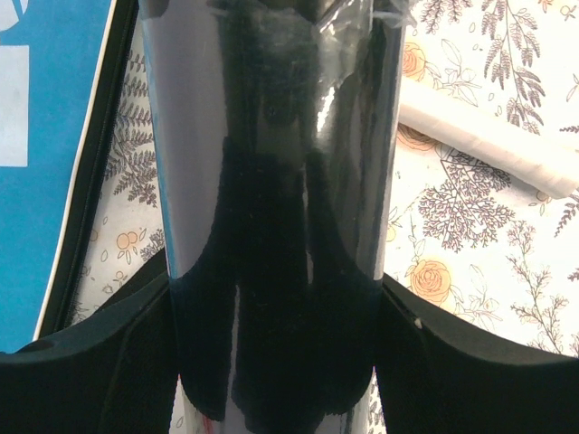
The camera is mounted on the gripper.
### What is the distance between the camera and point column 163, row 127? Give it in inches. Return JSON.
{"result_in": 3.5}

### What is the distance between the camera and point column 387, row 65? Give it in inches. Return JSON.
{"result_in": 3.2}

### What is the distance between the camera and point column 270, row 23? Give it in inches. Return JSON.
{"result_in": 2.8}

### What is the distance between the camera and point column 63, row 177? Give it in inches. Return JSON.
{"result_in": 10.0}

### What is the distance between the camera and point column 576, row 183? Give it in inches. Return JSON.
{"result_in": 8.8}

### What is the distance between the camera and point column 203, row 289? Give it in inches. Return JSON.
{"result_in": 3.8}

